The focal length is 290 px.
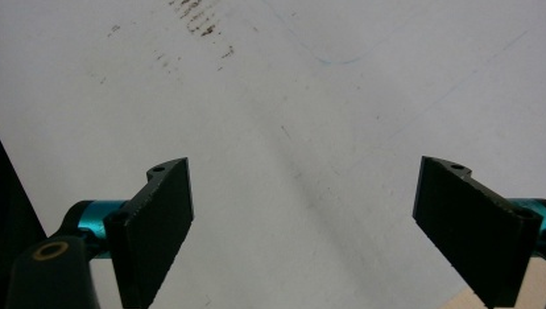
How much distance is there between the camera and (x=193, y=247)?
0.806 feet

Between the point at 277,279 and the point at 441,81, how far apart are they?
0.712ft

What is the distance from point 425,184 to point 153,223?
0.284 feet

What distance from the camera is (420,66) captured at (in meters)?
0.25

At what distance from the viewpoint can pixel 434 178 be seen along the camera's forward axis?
9.2 cm

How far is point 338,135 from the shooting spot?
0.25m

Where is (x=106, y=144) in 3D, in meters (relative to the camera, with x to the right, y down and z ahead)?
(-0.161, -0.010, 0.275)

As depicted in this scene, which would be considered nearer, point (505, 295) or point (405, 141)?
point (505, 295)

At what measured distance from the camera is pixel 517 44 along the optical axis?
243 mm

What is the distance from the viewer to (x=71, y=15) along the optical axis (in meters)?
0.31

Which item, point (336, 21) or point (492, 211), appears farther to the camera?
point (336, 21)

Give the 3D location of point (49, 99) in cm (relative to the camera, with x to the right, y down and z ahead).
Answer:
(-23.1, -5.7, 29.3)

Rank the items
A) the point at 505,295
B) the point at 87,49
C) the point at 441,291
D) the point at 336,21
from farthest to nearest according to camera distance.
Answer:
the point at 87,49 → the point at 336,21 → the point at 441,291 → the point at 505,295

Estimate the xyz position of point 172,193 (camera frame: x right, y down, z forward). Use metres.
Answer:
(-0.031, 0.012, 0.088)

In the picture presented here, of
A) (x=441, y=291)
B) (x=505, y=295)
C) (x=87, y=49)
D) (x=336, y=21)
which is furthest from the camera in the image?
(x=87, y=49)

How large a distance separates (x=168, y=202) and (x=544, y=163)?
281 mm

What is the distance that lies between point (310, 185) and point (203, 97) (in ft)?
0.42

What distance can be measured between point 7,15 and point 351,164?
0.41m

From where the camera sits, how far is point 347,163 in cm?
24.3

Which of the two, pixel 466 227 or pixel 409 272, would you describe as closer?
pixel 466 227

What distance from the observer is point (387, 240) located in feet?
0.75

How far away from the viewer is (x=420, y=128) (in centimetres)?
24.0

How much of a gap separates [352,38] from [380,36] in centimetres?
2.5
